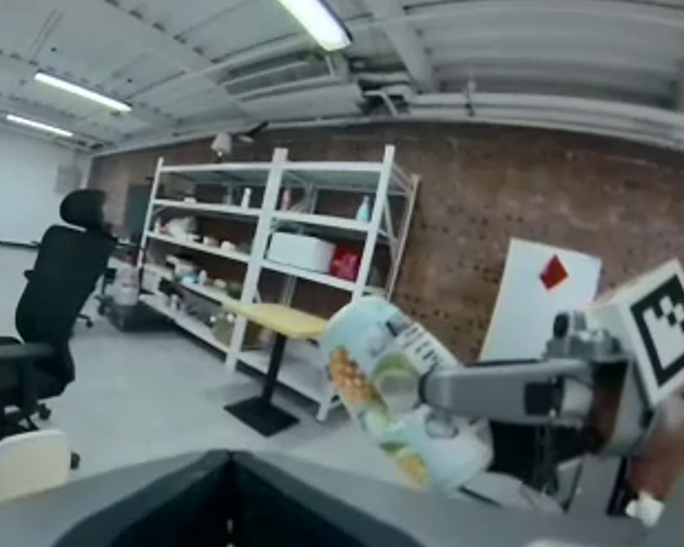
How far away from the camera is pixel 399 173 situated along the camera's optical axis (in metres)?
2.420

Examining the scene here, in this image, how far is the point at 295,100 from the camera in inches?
112.40

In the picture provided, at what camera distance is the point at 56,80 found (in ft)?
7.563

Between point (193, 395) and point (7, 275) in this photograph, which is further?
point (7, 275)

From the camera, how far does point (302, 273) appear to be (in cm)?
243.0

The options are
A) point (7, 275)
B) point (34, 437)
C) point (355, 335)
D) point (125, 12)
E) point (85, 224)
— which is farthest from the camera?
point (7, 275)

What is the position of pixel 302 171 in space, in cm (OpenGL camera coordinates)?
(-28.8, 80.7, -261.6)

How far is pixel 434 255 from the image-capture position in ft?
8.788

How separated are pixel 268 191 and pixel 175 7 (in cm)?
165.0

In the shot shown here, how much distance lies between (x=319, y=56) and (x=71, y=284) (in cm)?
209.3

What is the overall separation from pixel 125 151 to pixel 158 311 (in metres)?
3.270

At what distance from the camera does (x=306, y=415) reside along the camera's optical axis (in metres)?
2.265

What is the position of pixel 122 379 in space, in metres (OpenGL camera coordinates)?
(-1.384, -0.713, -1.785)

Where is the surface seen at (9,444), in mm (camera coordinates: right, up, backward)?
(-569, -321, -358)

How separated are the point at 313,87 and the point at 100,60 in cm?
238.6

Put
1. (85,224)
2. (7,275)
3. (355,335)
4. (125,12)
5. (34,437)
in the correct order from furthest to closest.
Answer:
(7,275), (125,12), (85,224), (34,437), (355,335)

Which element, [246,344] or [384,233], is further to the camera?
[246,344]

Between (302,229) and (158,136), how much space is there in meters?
3.317

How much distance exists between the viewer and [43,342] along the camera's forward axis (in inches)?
34.65

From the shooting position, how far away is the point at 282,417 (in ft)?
6.817

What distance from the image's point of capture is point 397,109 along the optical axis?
265.7 centimetres

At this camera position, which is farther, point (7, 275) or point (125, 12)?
point (7, 275)

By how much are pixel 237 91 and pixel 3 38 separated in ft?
8.679
